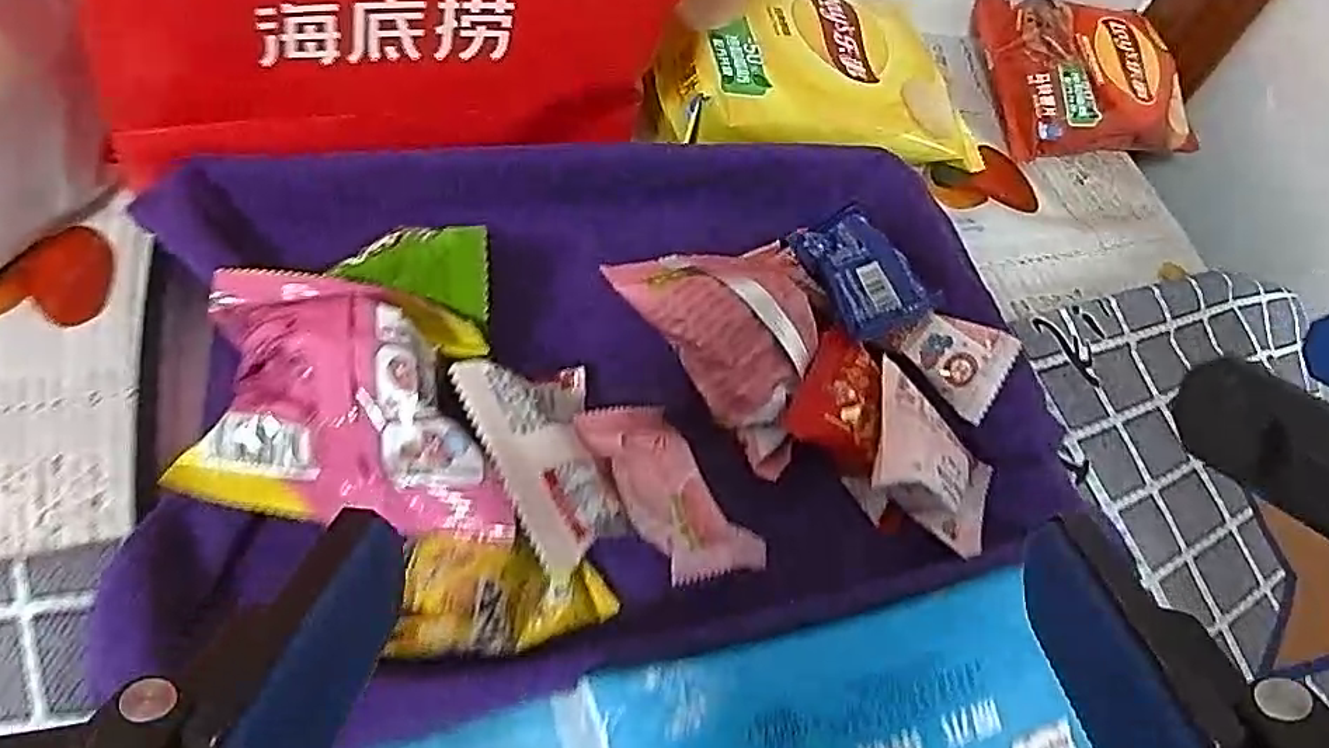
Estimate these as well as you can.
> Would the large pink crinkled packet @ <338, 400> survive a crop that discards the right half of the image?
yes
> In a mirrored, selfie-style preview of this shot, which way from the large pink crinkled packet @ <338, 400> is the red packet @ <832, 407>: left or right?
left
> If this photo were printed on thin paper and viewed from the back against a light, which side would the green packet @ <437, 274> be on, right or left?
right
